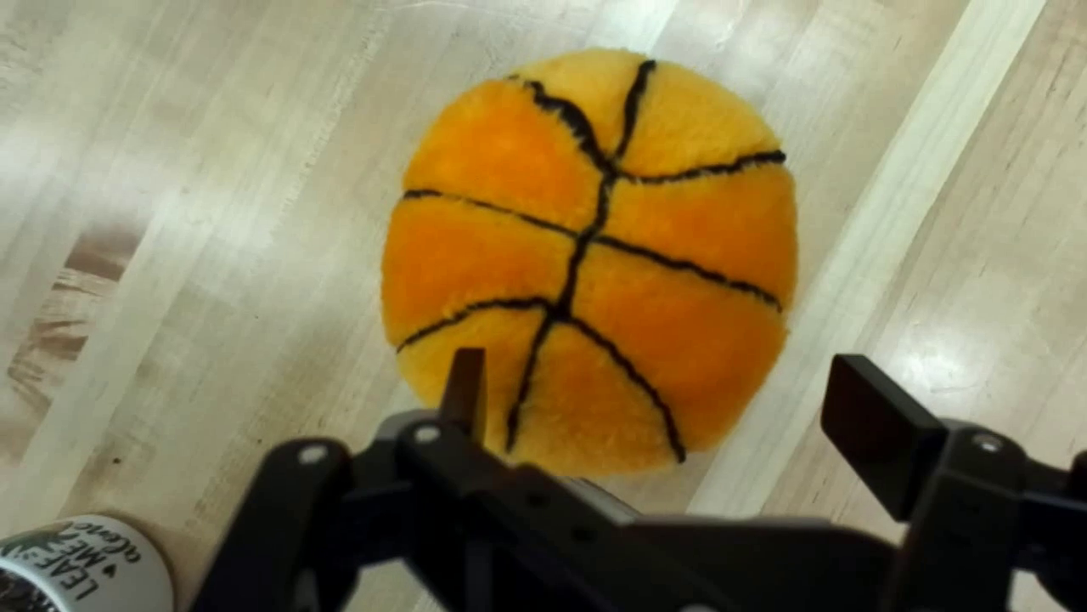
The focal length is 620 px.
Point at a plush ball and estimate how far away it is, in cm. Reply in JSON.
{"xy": [590, 245], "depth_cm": 16.4}
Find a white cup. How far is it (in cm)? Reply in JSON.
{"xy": [85, 558], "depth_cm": 23.9}
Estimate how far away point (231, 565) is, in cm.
8.2
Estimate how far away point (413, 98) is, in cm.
26.9
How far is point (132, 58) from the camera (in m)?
0.278
